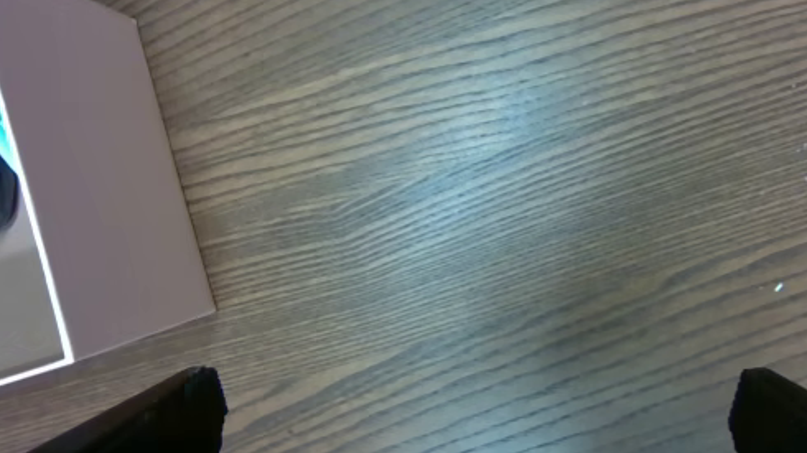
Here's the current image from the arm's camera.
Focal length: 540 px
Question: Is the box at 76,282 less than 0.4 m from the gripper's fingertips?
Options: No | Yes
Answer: Yes

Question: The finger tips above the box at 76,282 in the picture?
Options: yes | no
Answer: no

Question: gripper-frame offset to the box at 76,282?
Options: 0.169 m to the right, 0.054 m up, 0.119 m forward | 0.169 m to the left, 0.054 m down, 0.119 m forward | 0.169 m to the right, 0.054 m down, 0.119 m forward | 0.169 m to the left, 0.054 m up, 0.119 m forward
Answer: 0.169 m to the left, 0.054 m down, 0.119 m forward

